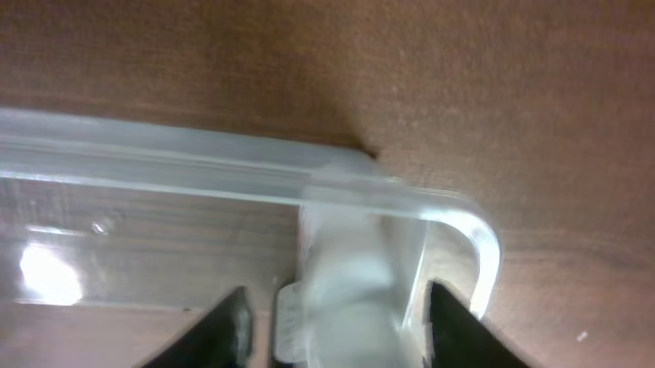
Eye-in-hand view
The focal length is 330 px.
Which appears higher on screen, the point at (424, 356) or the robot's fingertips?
the robot's fingertips
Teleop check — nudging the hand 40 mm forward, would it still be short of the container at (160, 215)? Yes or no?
yes
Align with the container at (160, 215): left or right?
left
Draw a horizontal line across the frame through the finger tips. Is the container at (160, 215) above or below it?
above
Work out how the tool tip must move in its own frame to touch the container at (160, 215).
left 92 mm, down 21 mm, forward 87 mm
